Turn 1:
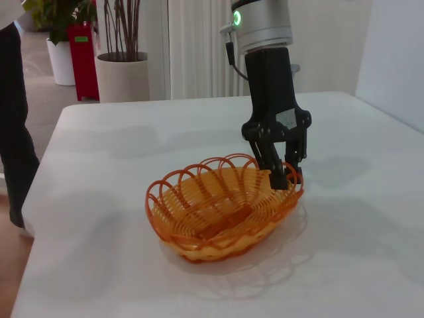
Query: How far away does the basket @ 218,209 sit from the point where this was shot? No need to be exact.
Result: 45 centimetres.
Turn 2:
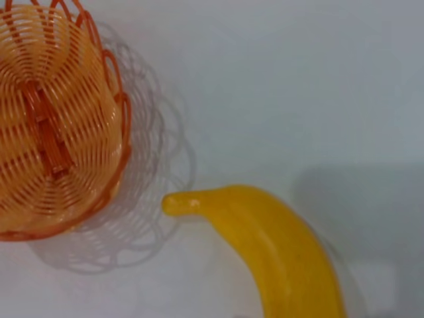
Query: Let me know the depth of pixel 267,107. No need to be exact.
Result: 25 centimetres.
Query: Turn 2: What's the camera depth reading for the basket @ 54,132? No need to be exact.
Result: 26 centimetres.
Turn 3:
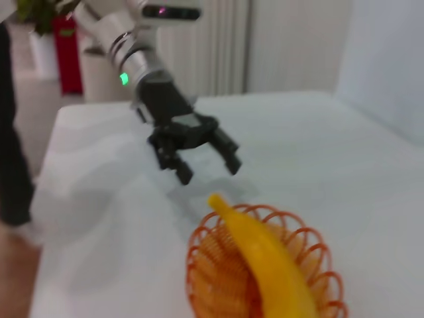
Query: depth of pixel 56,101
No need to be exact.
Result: 283 centimetres.
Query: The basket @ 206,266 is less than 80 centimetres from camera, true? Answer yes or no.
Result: Yes.
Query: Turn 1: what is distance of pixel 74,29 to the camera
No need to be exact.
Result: 275 centimetres.
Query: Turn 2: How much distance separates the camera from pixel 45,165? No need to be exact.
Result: 25 centimetres.
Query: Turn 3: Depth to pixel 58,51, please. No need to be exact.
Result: 283 centimetres.
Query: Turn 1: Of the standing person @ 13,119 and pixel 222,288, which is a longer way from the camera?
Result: The standing person @ 13,119.
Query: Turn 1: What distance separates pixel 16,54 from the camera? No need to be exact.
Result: 124 centimetres.
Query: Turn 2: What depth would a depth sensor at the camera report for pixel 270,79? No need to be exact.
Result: 25 centimetres.
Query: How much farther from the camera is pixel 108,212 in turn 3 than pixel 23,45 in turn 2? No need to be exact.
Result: 22 centimetres.
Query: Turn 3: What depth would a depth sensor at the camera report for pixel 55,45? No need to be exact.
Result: 283 centimetres.
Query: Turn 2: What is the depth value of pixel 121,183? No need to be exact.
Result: 24 centimetres.
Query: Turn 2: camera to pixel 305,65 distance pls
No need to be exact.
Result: 25 centimetres.
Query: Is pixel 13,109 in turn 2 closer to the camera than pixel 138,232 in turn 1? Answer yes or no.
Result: Yes.
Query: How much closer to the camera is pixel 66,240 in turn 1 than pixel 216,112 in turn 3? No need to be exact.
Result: 43 centimetres.
